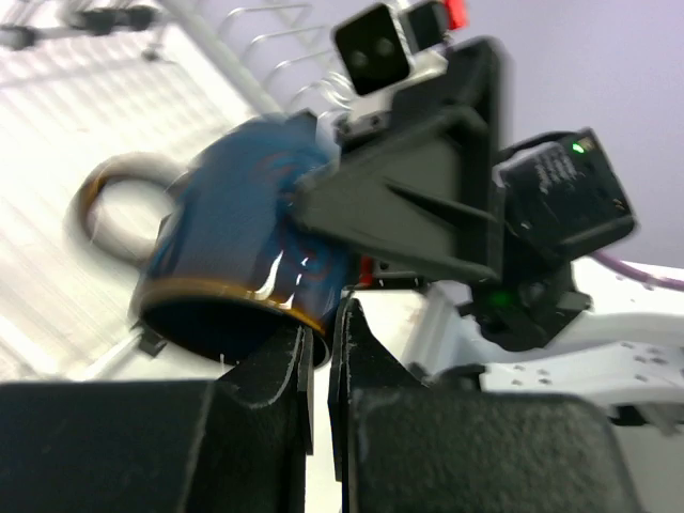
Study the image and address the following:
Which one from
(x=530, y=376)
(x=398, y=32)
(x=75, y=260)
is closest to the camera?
(x=398, y=32)

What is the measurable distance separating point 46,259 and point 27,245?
2.0 cm

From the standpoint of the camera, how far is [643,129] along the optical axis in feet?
1.808

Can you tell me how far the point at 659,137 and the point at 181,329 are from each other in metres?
0.650

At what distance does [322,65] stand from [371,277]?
58.4cm

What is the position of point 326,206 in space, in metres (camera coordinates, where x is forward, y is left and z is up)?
(0.110, 0.006, 0.014)

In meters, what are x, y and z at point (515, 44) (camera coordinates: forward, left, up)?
(0.557, -0.225, 0.291)

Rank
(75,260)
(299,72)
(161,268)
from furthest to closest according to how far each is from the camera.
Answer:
(299,72), (75,260), (161,268)

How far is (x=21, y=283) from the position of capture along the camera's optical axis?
365 millimetres

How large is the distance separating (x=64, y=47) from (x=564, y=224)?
603mm

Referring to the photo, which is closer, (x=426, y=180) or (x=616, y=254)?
(x=426, y=180)

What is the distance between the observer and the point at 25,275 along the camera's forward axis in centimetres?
37.0

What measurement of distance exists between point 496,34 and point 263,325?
0.570m

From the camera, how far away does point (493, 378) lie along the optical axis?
479 millimetres

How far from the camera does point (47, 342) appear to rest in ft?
1.173

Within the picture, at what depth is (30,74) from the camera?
18.31 inches

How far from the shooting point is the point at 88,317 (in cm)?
38.7

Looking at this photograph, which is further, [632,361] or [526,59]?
[526,59]

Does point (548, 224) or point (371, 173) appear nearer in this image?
point (371, 173)

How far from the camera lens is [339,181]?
11.4 centimetres

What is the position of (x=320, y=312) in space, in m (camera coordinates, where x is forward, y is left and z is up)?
(0.123, 0.008, -0.016)

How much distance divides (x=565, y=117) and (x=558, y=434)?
65.1 cm

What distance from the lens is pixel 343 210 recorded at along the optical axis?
4.51 inches
